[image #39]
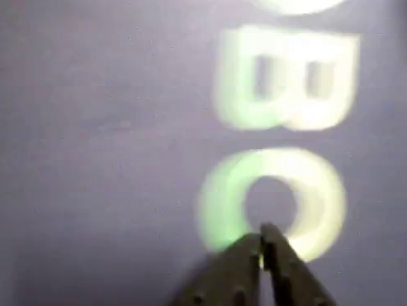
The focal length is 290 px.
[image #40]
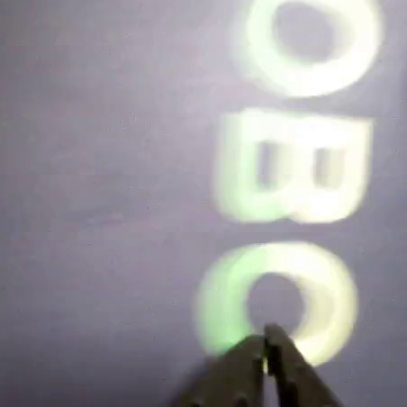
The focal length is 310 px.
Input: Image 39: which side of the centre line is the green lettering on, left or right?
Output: right
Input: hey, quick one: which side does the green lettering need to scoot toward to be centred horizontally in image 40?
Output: left
